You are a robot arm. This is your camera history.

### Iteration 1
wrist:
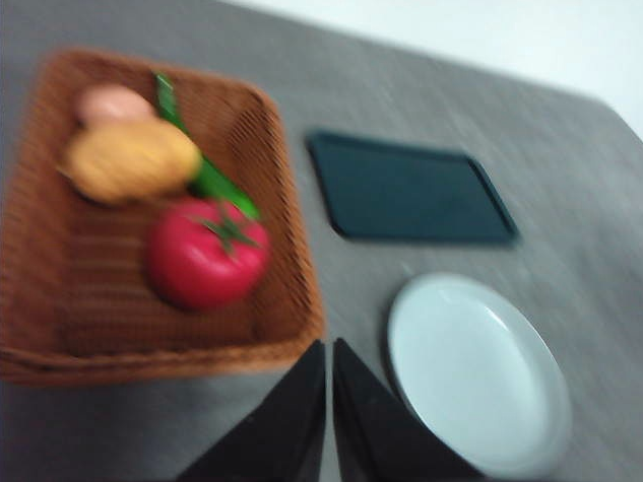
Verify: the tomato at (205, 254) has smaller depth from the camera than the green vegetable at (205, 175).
yes
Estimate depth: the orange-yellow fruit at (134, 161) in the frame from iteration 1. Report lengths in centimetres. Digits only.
34
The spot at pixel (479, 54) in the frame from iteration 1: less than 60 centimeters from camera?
no

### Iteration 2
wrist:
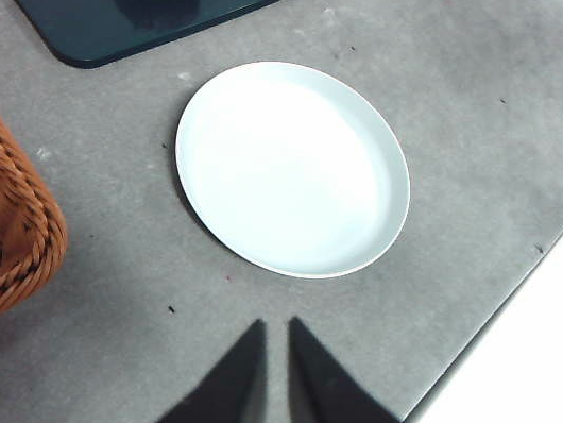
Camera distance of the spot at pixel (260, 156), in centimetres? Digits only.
38
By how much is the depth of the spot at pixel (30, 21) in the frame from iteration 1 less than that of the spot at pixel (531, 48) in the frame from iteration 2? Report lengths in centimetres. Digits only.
8

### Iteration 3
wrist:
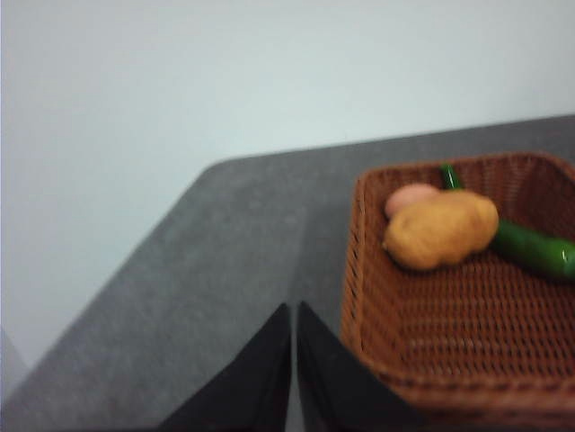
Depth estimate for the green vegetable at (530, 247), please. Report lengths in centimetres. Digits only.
32

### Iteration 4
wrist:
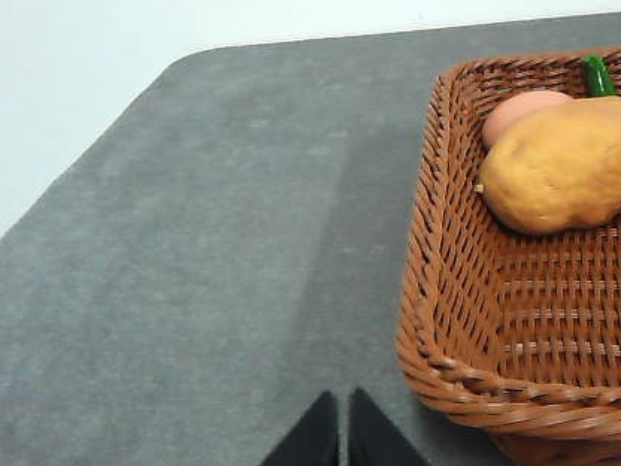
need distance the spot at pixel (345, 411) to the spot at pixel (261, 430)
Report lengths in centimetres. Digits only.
3
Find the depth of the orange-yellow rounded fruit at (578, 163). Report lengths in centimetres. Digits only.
31
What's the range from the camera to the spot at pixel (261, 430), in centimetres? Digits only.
27
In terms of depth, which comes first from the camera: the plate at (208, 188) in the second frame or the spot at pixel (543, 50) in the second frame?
plate at (208, 188) in the second frame
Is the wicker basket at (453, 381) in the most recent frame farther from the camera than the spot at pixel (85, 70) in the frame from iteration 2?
no
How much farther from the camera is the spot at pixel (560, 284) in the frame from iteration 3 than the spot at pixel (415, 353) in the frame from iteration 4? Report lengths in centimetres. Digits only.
10
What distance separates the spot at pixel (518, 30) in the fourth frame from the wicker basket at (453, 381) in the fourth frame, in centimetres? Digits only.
55
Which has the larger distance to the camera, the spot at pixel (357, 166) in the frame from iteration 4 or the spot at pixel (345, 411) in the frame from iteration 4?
spot at pixel (357, 166) in the frame from iteration 4
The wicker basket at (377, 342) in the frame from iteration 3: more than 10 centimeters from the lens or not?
yes
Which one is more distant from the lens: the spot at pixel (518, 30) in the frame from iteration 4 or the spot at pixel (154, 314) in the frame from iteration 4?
spot at pixel (518, 30) in the frame from iteration 4
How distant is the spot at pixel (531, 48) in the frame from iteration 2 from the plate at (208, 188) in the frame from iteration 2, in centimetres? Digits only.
43
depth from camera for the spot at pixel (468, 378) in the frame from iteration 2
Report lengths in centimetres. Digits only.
35
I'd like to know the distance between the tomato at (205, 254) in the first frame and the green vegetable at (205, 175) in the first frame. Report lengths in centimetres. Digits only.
12
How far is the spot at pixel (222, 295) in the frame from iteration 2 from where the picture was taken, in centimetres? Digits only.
32
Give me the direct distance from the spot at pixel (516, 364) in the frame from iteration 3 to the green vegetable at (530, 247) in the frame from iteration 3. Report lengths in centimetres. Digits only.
10
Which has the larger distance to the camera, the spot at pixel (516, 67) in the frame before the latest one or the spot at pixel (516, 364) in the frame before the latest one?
spot at pixel (516, 67) in the frame before the latest one
